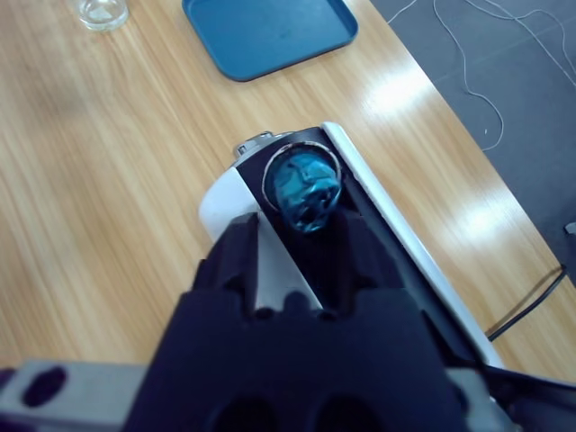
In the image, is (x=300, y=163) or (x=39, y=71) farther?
(x=39, y=71)

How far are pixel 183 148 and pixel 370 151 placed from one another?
25.9cm

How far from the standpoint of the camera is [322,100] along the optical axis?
0.397 metres

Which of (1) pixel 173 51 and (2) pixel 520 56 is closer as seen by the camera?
(1) pixel 173 51

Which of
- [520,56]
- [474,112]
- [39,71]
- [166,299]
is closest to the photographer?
[166,299]

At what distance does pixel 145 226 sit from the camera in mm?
316

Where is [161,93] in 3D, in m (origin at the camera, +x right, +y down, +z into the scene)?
(-0.179, -0.181, 0.355)

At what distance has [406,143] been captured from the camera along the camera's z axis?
406 millimetres

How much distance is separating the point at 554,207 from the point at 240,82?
178.4 centimetres

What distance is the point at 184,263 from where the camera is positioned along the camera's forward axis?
1.032 ft

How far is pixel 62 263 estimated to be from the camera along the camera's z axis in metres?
0.292

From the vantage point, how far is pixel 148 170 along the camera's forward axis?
0.331 meters

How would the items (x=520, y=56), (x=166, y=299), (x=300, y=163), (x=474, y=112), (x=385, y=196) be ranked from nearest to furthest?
(x=300, y=163)
(x=385, y=196)
(x=166, y=299)
(x=474, y=112)
(x=520, y=56)

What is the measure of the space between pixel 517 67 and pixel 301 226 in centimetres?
223.4

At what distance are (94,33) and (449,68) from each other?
1727 millimetres

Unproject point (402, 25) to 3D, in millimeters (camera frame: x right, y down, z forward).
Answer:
(611, -1155, 1504)

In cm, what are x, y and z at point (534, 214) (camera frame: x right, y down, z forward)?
(123.3, -7.1, 136.1)

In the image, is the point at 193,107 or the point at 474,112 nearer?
the point at 193,107

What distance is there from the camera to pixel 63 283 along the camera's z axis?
28.8 cm

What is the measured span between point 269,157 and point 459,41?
204.0cm

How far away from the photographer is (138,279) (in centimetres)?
30.2

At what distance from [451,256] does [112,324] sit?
43.1 centimetres

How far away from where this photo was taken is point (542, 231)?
1.344 m
